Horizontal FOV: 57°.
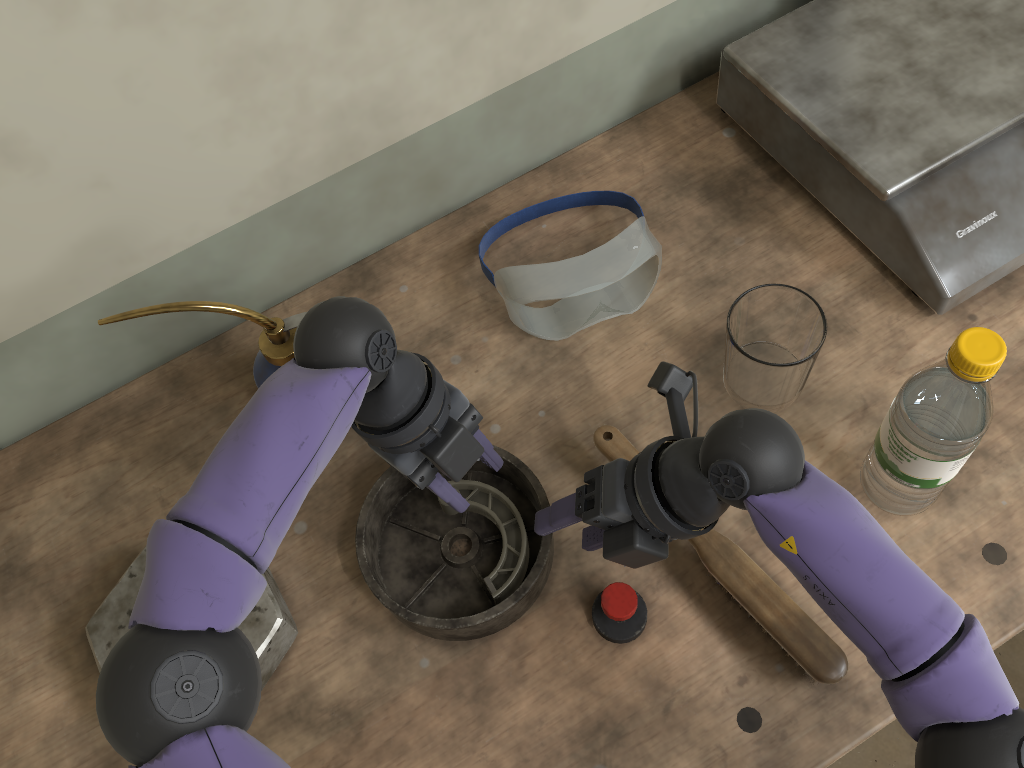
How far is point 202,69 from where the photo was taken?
718mm

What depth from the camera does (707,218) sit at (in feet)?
3.104

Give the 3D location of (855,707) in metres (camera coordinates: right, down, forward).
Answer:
(0.257, 0.242, 0.707)

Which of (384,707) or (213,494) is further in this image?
(384,707)

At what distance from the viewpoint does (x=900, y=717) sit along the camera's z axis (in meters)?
0.559

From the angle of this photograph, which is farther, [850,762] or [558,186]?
[850,762]

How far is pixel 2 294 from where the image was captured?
2.542ft

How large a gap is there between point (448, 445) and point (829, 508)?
24.7cm

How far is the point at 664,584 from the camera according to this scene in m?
0.768

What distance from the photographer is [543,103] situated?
0.942 m

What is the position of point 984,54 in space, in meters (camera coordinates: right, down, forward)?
(0.436, -0.304, 0.874)

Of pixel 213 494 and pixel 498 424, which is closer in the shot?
pixel 213 494

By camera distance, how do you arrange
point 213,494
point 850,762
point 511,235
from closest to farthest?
point 213,494
point 511,235
point 850,762

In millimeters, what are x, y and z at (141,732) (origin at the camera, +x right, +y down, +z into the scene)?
(-181, 170, 463)

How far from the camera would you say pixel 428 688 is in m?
0.747

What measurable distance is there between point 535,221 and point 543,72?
14.5cm

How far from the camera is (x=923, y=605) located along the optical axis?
1.789ft

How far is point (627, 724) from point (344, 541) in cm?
28.0

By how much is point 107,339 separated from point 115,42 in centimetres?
30.1

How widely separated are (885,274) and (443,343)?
0.423 metres

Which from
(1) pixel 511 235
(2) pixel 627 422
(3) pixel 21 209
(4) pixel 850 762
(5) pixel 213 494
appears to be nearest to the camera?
(5) pixel 213 494

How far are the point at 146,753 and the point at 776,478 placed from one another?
375mm

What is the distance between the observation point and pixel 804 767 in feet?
2.265
